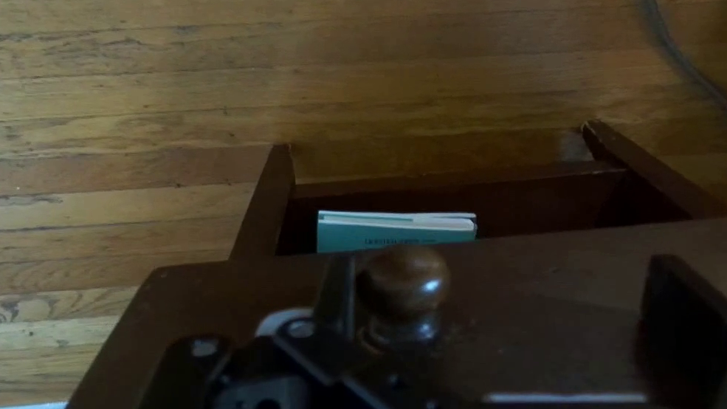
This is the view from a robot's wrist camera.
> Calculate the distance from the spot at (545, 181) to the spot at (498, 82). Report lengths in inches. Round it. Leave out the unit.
7
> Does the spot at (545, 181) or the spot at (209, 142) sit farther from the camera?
spot at (209, 142)
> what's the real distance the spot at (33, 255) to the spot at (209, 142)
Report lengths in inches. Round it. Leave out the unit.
13
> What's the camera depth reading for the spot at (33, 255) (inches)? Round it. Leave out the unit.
32
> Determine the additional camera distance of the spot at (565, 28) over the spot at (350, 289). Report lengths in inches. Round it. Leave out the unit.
22
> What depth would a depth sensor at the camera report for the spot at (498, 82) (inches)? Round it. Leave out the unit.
28
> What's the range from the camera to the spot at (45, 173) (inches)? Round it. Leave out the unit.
30
